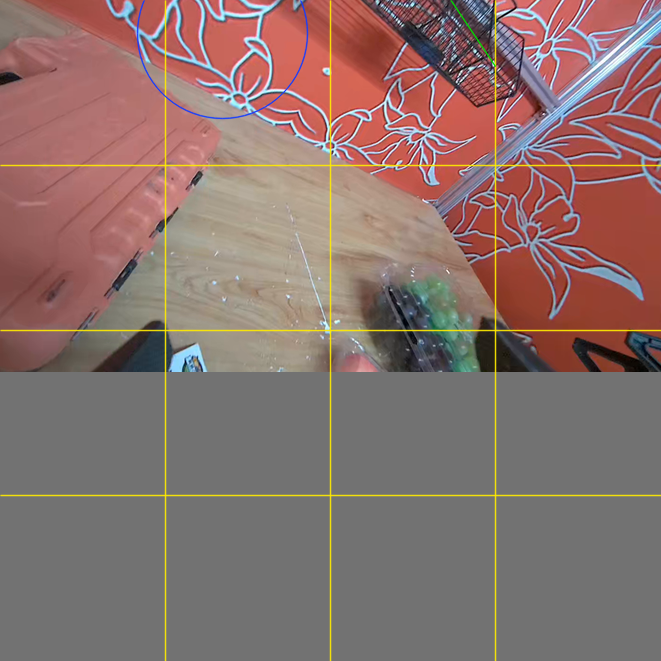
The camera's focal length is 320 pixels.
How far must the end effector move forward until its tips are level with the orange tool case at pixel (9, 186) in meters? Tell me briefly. 0.106 m forward.
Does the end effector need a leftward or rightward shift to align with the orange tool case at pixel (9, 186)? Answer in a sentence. I'd say left.
